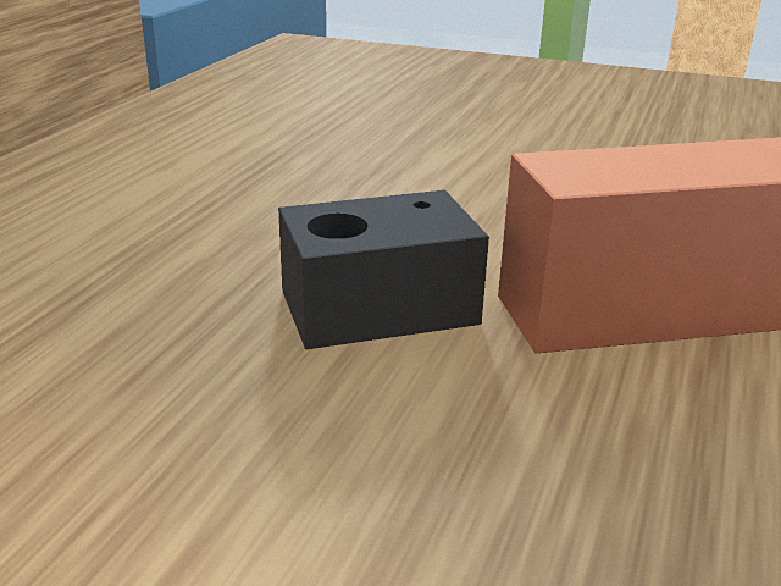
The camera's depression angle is 29 deg.
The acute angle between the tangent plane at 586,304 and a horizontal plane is 90 deg.
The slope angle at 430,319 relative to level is 90 deg.
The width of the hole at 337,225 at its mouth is 2.7 cm.
